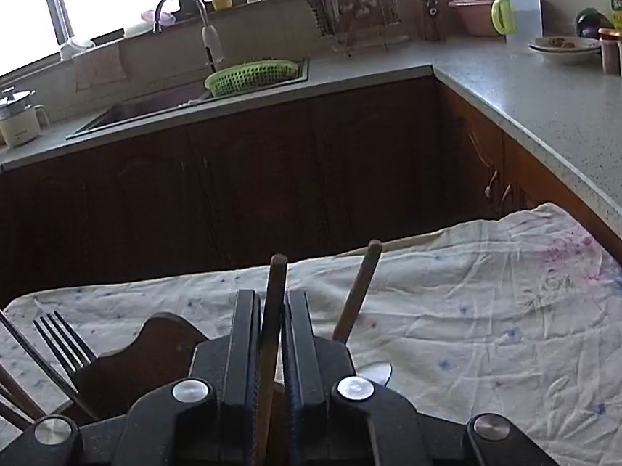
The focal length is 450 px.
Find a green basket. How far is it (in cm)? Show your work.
Pixel: (256, 75)
Opposite edges: (206, 87), (298, 64)
Apparent size = √((298 − 206)² + (87 − 64)²) = 95 px
True size ≈ 27.7 cm
Distance = focal length × true size ÷ apparent size = 450 × 27.7 ÷ 95 = 131.2 cm
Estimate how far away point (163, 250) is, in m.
1.319
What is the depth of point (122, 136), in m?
1.195
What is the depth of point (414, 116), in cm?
109.5
